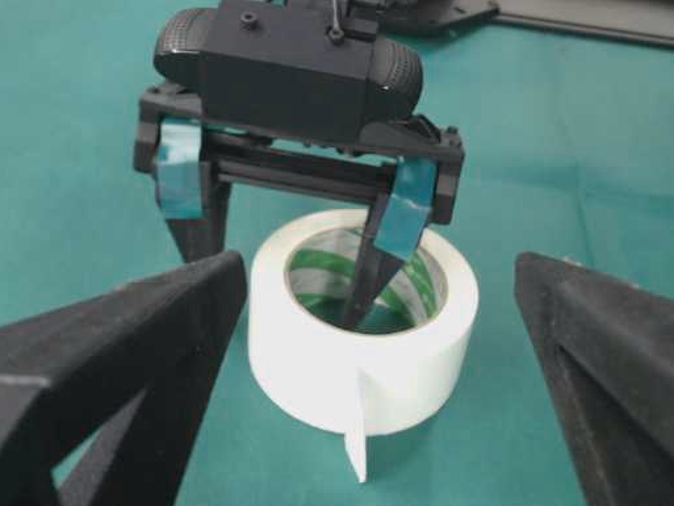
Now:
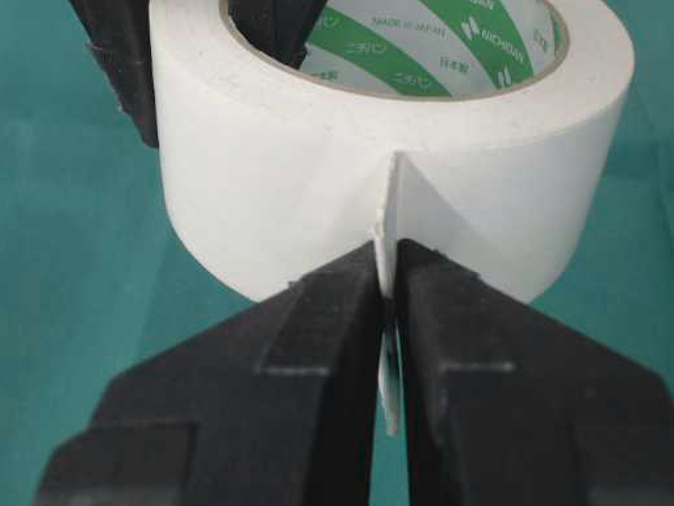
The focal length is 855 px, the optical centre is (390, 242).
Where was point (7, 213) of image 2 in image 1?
[64, 185]
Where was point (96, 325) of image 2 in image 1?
[135, 261]
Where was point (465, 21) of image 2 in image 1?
moved
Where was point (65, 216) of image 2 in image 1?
[109, 189]
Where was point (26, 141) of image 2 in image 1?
[78, 138]
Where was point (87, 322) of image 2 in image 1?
[128, 259]
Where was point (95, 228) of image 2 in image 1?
[133, 198]
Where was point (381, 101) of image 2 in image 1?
moved
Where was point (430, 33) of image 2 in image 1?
moved
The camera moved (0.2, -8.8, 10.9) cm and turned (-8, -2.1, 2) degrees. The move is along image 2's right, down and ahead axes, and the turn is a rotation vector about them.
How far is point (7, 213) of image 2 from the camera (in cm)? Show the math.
Same point in image 1: (64, 185)
Lens distortion: small
Corrected for the turn = (64, 185) rotated by (8, 2.1, -2) degrees = (90, 76)
Disparity in y = 76 - 213 = -137 px
Pixels from centre = 76 - 242 = -166 px
Depth = (focal length × move down - pixels from centre × move ahead) / disparity = (855 × (-8.8) - (-166) × 10.9) / (-137) = (-7524 - (-1809.4)) / (-137) = -5714.6 / (-137) = 41.7 cm
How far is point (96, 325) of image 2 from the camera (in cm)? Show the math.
Same point in image 1: (135, 261)
Lens distortion: small
Corrected for the turn = (135, 261) rotated by (8, 2.1, -2) degrees = (166, 150)
Disparity in y = 150 - 325 = -175 px
Pixels from centre = 150 - 242 = -92 px
Depth = (focal length × move down - pixels from centre × move ahead) / disparity = (855 × (-8.8) - (-92) × 10.9) / (-175) = (-7524 - (-1002.8)) / (-175) = -6521.2 / (-175) = 37.3 cm
